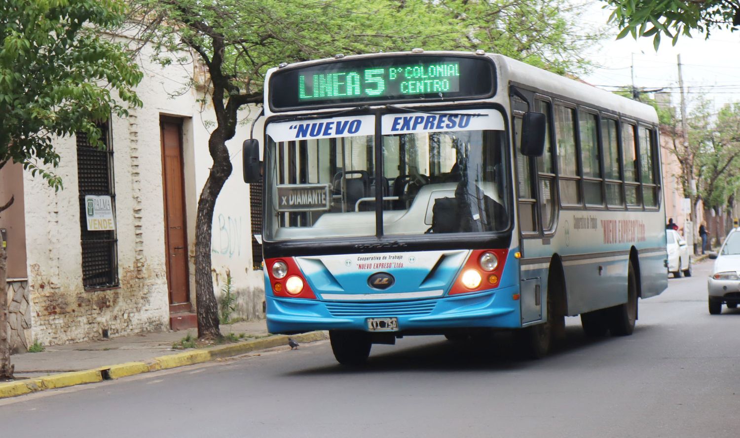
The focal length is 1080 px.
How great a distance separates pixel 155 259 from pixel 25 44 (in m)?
7.83

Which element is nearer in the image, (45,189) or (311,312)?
(311,312)

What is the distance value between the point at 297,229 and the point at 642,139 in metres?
6.95

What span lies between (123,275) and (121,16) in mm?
5045

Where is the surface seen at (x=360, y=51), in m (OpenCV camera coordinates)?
(-0.13, -2.35, 15.16)

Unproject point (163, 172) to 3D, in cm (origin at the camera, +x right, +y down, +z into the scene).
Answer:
(-349, -78, 1820)

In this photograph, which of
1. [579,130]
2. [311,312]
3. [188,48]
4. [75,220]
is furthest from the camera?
[188,48]

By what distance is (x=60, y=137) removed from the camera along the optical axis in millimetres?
14625

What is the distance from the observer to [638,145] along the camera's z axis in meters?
15.4

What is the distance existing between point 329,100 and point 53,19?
9.25ft

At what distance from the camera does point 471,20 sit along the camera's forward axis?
64.5 feet

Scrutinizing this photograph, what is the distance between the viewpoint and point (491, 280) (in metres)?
10.2

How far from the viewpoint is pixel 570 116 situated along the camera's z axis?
12531 millimetres

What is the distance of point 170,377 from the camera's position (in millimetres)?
11789

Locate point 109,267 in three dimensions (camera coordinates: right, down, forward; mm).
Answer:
(-3969, 736, 16453)

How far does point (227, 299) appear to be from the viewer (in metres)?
18.0

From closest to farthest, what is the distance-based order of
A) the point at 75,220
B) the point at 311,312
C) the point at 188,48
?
the point at 311,312 < the point at 75,220 < the point at 188,48

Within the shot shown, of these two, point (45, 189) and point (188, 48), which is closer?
point (45, 189)

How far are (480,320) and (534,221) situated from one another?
52.8 inches

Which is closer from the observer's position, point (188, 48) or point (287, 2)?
point (287, 2)

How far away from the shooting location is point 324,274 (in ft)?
34.7

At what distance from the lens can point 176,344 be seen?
47.8 feet

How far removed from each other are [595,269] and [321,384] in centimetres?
445
